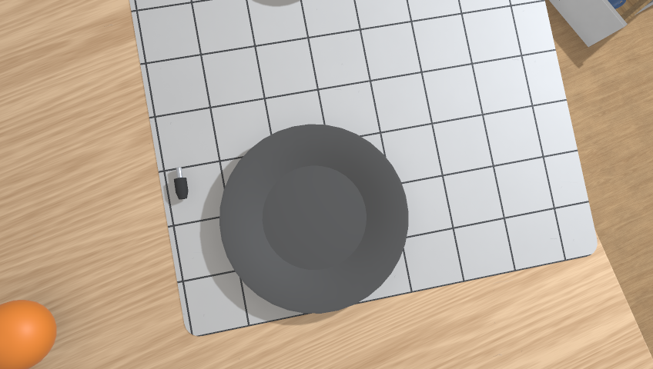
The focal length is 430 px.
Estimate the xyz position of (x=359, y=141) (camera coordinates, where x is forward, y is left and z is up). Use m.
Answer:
(0.431, -0.033, 0.043)

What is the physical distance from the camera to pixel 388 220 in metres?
0.43

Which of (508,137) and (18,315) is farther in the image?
(508,137)

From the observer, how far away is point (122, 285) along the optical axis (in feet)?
1.39

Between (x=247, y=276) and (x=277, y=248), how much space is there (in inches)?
1.56

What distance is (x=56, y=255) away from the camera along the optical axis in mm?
422

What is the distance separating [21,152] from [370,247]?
0.36 metres

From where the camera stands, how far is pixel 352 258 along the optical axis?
43.5 centimetres

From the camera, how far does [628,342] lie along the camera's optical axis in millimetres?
454

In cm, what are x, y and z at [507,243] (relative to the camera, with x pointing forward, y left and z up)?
(45.2, -18.8, -6.1)

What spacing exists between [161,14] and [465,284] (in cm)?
41.7

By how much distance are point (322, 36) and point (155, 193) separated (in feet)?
0.77

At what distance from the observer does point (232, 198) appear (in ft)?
1.38

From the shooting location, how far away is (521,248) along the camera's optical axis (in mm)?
453

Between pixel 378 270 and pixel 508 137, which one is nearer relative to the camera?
pixel 378 270

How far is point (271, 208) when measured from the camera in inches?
17.09

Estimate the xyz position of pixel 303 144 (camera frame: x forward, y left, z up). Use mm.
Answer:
(432, 23, 40)

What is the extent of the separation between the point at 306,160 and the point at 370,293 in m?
0.15

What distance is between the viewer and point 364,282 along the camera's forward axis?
0.42 metres

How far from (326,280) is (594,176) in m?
1.24
